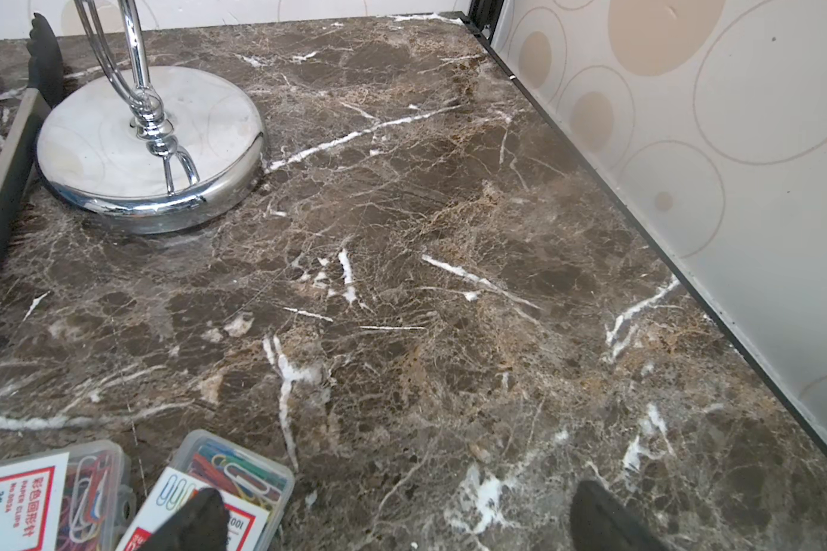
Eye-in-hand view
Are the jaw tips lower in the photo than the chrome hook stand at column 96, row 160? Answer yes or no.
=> Yes.
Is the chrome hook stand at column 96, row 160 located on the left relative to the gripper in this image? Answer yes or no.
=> Yes.
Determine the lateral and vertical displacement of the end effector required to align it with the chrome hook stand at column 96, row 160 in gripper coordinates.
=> 19.5 cm left, then 3.7 cm up.
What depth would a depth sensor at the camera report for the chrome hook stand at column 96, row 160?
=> 25.5 cm.
